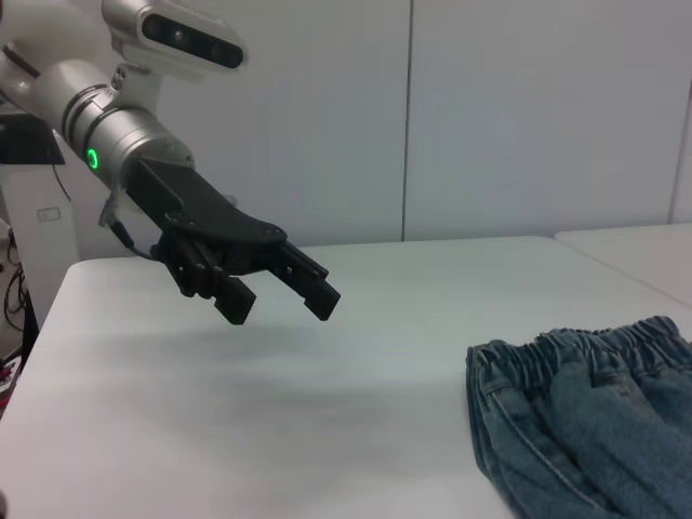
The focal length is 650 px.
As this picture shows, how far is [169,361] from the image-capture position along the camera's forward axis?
51.4cm

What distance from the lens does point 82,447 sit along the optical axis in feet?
1.328

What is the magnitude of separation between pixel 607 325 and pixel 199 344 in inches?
14.11

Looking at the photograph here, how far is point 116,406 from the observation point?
45.0cm

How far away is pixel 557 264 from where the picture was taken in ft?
2.501

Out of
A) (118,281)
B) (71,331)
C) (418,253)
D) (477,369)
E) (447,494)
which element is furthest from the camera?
(418,253)

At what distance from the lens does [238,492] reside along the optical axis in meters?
0.364

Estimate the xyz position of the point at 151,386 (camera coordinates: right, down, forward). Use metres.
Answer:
(-0.145, 0.091, 0.476)

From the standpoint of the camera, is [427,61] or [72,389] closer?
[72,389]

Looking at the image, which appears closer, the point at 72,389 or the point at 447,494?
the point at 447,494

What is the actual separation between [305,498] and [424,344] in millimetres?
218

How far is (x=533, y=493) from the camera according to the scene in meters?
0.350

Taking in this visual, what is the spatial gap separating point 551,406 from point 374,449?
11.0cm

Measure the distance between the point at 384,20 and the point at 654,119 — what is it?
0.394m

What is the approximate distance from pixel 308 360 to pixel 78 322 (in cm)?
21.8

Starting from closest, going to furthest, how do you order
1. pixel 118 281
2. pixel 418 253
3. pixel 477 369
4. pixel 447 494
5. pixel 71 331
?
pixel 447 494, pixel 477 369, pixel 71 331, pixel 118 281, pixel 418 253

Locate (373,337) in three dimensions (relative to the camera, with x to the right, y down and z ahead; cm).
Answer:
(1.8, 6.6, 56.0)

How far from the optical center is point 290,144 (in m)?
0.779

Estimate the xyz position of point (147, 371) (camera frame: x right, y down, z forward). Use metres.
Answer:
(-0.155, 0.083, 0.497)

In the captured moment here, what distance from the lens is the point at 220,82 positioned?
73.9 centimetres

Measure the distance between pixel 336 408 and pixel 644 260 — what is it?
1.622ft

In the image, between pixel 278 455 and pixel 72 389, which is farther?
pixel 72 389

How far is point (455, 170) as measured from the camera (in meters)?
0.837
